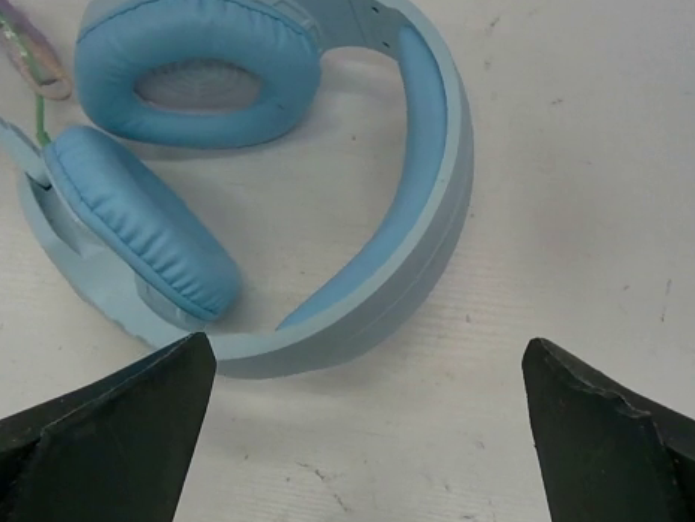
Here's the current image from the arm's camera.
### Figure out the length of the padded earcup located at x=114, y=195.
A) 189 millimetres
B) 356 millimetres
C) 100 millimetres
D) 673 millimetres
C

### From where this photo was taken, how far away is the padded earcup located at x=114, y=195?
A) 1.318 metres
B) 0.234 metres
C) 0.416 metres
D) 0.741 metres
B

